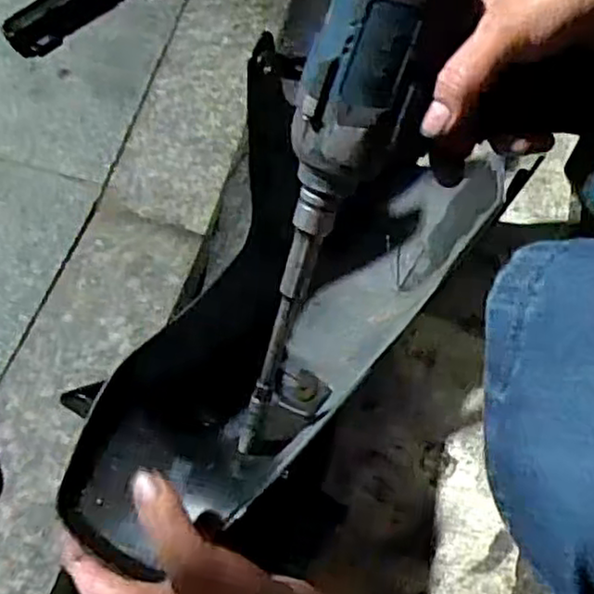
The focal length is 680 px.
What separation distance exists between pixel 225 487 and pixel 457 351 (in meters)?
0.236

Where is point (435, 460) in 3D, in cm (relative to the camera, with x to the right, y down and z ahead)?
(10.8, 12.7, 53.8)

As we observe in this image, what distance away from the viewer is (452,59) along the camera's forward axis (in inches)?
13.06

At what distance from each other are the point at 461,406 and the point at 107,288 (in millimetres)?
319

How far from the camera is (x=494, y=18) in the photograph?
32.5 centimetres

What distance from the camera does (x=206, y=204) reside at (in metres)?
0.647

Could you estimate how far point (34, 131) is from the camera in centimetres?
67.5

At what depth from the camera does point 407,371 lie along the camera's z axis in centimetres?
56.3

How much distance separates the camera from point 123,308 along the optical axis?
604 mm

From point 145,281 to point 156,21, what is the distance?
29.1 centimetres

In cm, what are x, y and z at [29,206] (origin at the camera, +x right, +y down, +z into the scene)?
(-25.1, -8.5, 64.5)

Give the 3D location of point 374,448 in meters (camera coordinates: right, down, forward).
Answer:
(0.061, 0.119, 0.542)

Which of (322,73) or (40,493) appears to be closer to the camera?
(322,73)

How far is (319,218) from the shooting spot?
39.6cm

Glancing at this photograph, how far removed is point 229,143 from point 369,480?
1.131 ft

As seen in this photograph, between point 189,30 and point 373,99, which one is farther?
point 189,30

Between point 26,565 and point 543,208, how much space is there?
0.504 metres

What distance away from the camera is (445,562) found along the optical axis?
1.684 feet

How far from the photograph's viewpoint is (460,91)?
333 mm

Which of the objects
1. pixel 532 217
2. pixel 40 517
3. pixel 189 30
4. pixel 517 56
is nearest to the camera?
pixel 517 56

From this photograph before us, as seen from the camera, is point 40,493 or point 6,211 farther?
point 6,211

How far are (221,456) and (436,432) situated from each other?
18.0 cm

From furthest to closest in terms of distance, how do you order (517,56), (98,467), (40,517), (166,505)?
(40,517) > (98,467) > (166,505) > (517,56)
